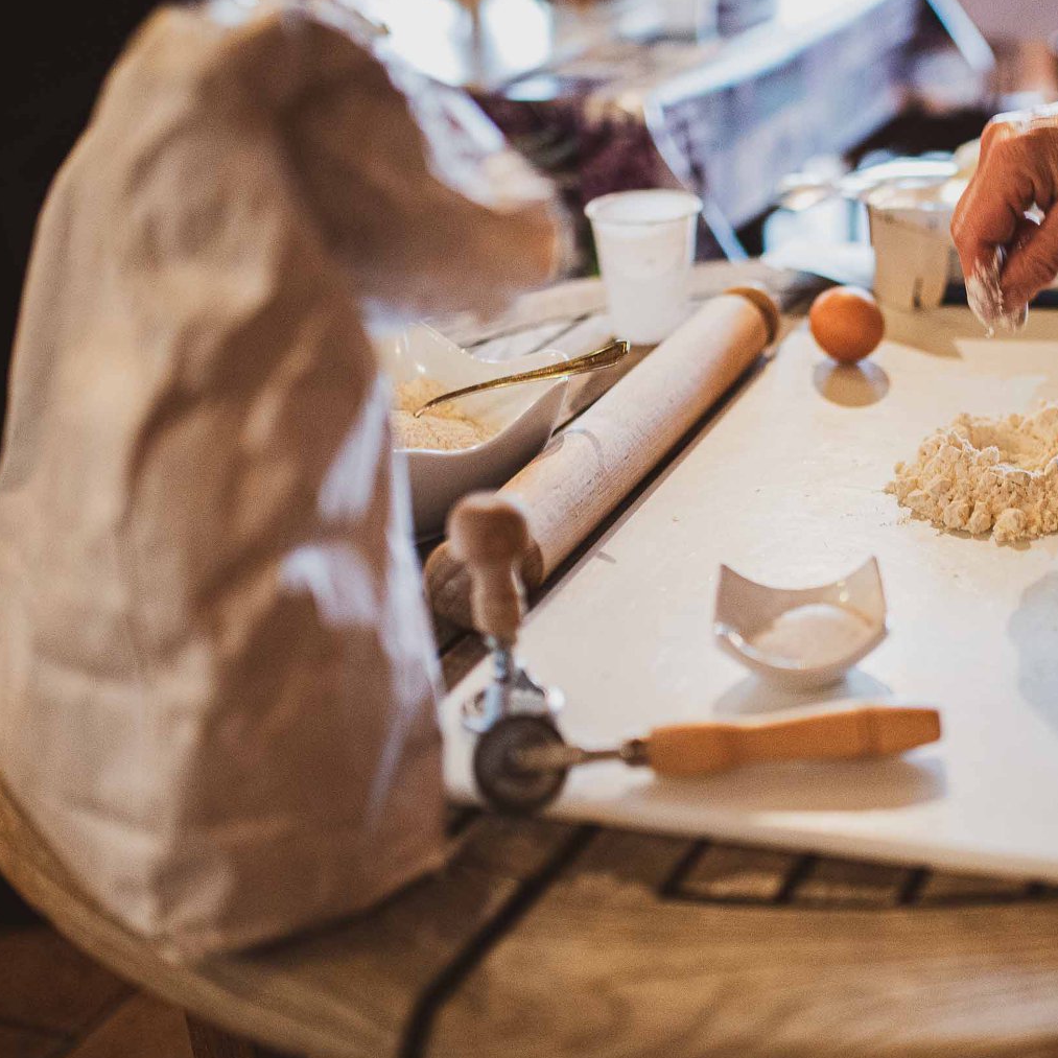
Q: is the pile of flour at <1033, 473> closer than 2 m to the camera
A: Yes.
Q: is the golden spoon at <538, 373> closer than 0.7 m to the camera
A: No.
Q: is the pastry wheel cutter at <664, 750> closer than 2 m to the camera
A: Yes.
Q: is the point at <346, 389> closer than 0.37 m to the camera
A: No.
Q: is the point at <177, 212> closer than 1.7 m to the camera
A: Yes.
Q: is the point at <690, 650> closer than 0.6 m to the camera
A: No.
